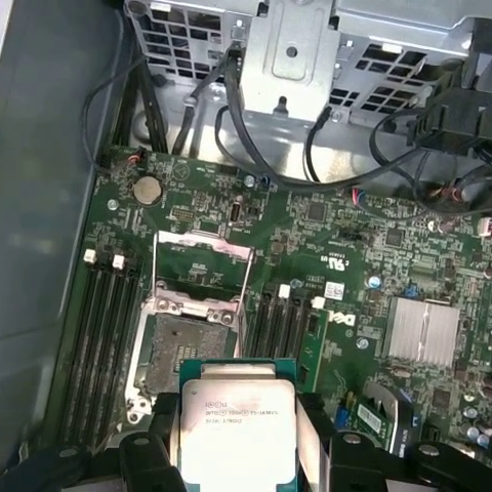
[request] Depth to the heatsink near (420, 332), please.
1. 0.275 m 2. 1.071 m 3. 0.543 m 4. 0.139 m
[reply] 1. 0.275 m
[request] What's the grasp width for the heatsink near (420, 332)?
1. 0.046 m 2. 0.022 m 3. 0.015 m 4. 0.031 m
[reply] 1. 0.046 m
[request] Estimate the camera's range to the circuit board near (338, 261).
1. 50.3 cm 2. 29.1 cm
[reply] 2. 29.1 cm
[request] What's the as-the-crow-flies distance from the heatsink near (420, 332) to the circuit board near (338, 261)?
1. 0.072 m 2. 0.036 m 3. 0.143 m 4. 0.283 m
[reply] 1. 0.072 m
